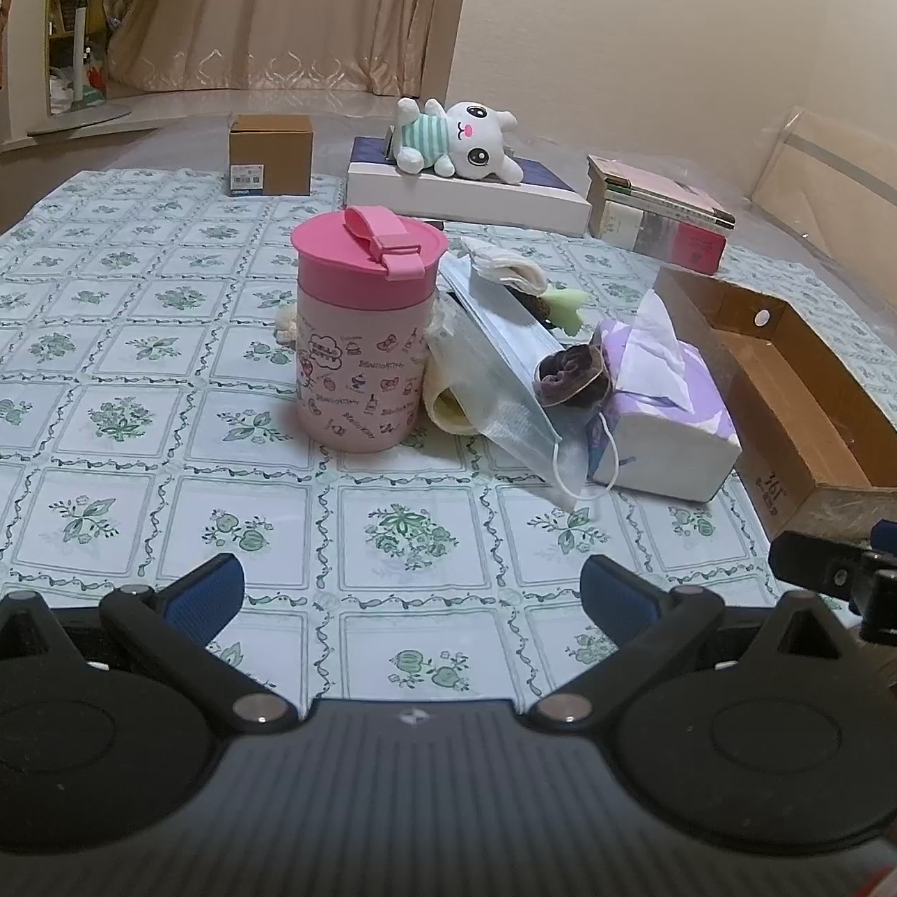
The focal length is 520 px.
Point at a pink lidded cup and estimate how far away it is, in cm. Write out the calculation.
Pixel: (363, 326)
Edge pixels: (297, 329), (425, 329)
Size in pixels = 425 − 297 = 128 px
Real size ≈ 7.6 cm
Depth = focal length × real size ÷ size in pixels = 520 × 7.6 ÷ 128 = 30.9 cm
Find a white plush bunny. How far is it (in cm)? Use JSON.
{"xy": [462, 137], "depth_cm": 63.0}
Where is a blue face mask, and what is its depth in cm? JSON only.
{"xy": [510, 381], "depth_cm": 32.8}
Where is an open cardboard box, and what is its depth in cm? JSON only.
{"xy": [831, 485], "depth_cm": 28.0}
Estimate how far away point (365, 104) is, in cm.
161.2
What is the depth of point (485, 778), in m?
0.048
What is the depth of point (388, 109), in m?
1.554
